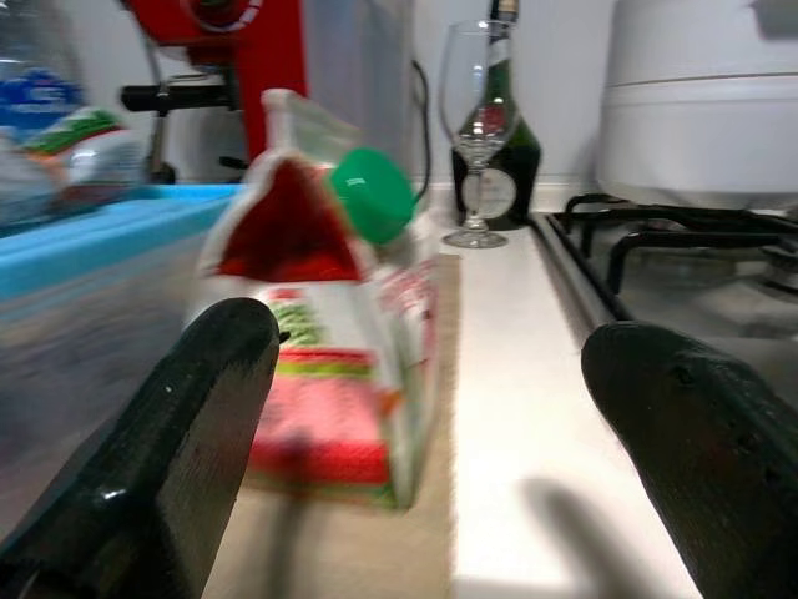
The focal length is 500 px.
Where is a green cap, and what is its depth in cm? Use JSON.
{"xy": [372, 187], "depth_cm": 14.0}
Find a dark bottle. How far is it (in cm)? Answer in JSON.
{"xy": [508, 177], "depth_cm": 50.5}
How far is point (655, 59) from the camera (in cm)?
38.4
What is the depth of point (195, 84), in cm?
49.0
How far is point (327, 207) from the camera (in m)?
0.131
